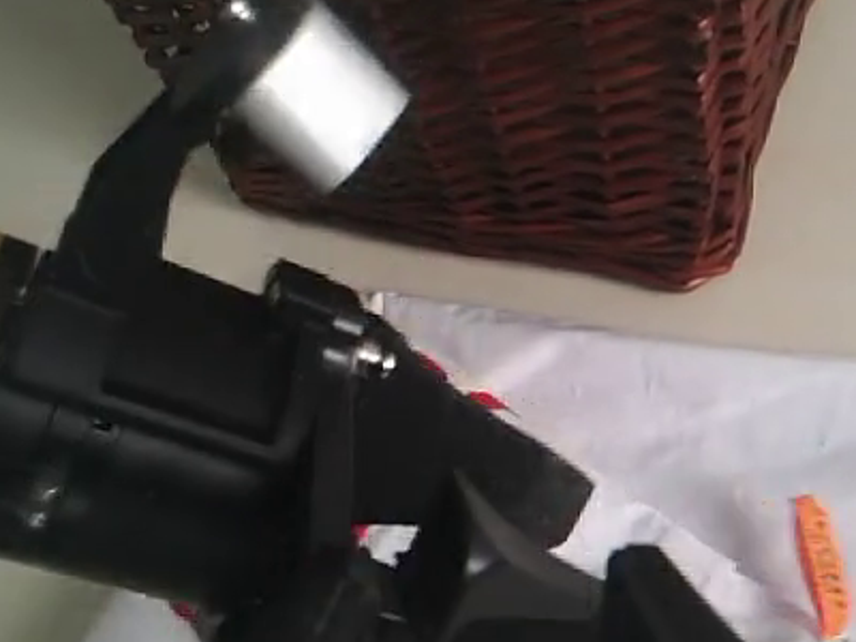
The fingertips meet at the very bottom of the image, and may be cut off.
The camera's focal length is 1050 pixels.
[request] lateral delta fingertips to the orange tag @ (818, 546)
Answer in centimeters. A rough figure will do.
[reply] 13 cm right
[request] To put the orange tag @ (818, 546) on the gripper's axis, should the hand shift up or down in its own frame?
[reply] down
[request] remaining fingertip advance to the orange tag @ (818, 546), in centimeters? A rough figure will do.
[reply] 26 cm
